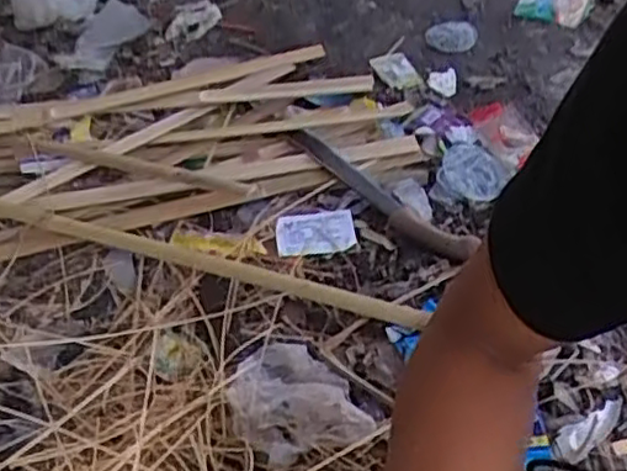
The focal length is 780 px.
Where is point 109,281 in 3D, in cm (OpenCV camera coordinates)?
(-27.2, 6.1, 103.9)

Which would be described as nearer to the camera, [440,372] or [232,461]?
[440,372]

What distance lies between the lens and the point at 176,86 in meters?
1.253

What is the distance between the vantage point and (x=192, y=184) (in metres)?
1.108

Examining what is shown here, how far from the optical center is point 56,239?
1.065 m

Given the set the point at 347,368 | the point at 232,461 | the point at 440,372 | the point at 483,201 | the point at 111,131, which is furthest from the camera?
the point at 111,131

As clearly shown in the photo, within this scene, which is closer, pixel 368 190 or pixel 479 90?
pixel 368 190

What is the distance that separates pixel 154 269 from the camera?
41.11 inches

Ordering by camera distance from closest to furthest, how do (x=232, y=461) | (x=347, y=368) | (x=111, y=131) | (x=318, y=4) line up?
(x=232, y=461)
(x=347, y=368)
(x=111, y=131)
(x=318, y=4)

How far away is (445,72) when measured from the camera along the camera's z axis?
50.05 inches

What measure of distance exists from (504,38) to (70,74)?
748mm

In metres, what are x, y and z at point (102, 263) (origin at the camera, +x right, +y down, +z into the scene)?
(-0.286, 0.038, 1.063)

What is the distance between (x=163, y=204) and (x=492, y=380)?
28.76 inches

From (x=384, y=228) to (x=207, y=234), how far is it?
242 mm

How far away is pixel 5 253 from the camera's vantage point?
3.491 ft

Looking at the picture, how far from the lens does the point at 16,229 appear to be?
42.63 inches

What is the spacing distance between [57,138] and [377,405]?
674 millimetres

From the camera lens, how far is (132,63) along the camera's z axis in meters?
1.356

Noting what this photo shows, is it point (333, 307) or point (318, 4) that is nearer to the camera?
point (333, 307)

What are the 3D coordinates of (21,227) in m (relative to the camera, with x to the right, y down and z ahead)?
(-0.403, -0.011, 1.080)

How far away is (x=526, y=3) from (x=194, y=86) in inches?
23.62

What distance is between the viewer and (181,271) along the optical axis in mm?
1025

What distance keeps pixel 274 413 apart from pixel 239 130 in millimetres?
514
